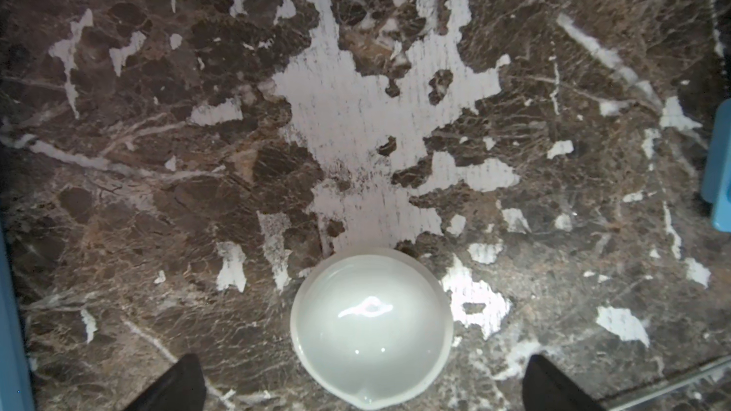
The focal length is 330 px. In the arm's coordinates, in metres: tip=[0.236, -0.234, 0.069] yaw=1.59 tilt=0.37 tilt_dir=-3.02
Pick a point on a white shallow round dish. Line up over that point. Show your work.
White shallow round dish: at (370, 317)
Going straight down, the gripper lands at: (361, 304)
Offset right in the picture ≈ 0.004 m
Offset up in the picture ≈ -0.006 m
Picture right, in the arm's axes = (cos(yaw), sin(yaw)) = (cos(1.59), sin(1.59)) = (-0.019, 1.000)
Picture up, in the arm's axes = (-sin(yaw), cos(yaw)) = (-1.000, -0.019)
Move = offset right × picture right + offset up × picture up = 0.004 × (-0.019, 1.000) + (-0.006) × (-1.000, -0.019) = (0.006, 0.004) m
Goal = tip + move = (0.236, -0.234) + (0.006, 0.004) = (0.242, -0.230) m
Length of the move = √(0.006² + 0.004²) = 0.007 m
Already lined up (within 0.02 m)? 0.007 < 0.02, so yes
